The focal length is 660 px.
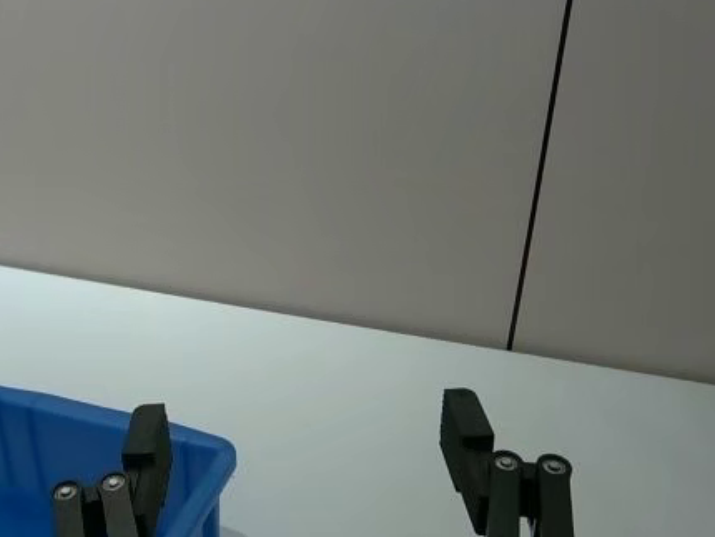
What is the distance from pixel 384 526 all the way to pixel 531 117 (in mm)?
316

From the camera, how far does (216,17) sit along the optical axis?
1.741 feet

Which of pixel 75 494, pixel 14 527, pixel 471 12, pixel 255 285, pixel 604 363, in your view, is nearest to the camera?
pixel 75 494

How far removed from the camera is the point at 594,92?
499mm

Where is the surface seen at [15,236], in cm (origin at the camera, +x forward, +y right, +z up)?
(65.8, -36.2, 3.3)

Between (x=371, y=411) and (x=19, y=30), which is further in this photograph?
(x=19, y=30)

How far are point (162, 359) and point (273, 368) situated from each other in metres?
0.094

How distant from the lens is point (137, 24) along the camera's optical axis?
0.545m

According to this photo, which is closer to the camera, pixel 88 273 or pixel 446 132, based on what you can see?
pixel 446 132

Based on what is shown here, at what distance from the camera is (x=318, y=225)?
0.587m

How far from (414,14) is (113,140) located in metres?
0.296

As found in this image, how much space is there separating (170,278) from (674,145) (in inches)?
17.81

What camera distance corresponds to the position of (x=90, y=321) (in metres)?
0.581

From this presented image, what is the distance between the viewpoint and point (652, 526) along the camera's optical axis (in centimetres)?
41.9

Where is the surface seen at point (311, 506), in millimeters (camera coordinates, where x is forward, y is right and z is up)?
(405, -29, -146)

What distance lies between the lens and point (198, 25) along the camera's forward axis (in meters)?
0.536

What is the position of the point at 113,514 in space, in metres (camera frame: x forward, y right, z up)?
(0.130, -0.050, -0.050)

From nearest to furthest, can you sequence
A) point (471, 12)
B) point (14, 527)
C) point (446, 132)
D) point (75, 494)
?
point (75, 494) → point (14, 527) → point (471, 12) → point (446, 132)

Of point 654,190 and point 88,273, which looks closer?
point 654,190

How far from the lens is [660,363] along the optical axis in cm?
57.7

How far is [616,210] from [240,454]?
34.0cm

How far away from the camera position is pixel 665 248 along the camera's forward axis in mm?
535

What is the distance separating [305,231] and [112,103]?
0.213 meters
